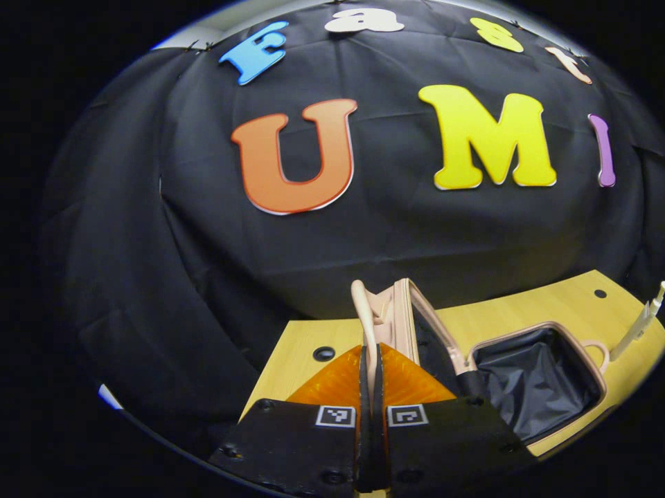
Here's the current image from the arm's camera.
Has pixel [383, 139] got more than 0.57m of space between it and the camera? no
Estimate depth: pixel [286, 146]. about 0.447m
How far do you reckon pixel [476, 330] is from pixel [223, 334]? about 0.751m
What's the depth to pixel [223, 334]? about 0.635m
